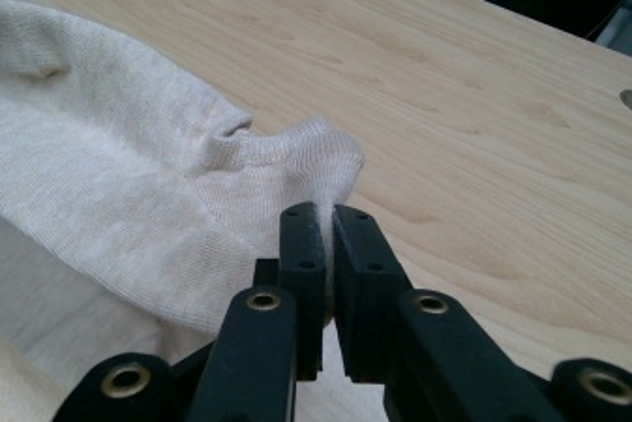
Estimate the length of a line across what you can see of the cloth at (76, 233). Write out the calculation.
Actual size ≈ 12.2 cm
Endpoints: (24, 355), (153, 53)
Apparent size = √((153 - 24)² + (355 - 53)²) = 328 px
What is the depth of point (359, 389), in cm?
15.7
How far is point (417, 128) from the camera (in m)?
0.27
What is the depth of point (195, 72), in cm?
28.6
